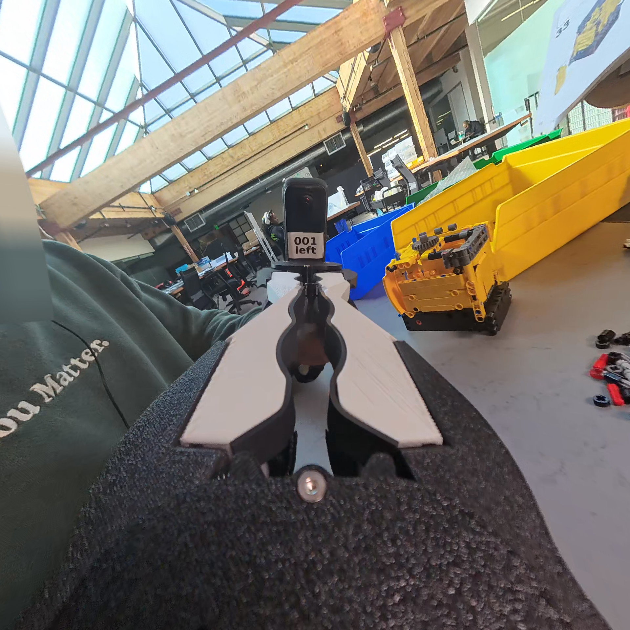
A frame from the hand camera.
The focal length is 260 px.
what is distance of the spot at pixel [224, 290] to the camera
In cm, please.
437 cm

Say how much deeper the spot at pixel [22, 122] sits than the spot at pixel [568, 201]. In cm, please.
355 cm

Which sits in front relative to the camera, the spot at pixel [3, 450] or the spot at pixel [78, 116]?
the spot at pixel [3, 450]

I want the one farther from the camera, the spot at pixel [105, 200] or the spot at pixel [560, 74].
the spot at pixel [105, 200]

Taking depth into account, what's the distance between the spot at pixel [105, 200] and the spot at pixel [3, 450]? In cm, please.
599 cm

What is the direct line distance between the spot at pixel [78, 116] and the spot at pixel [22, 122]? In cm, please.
77 cm

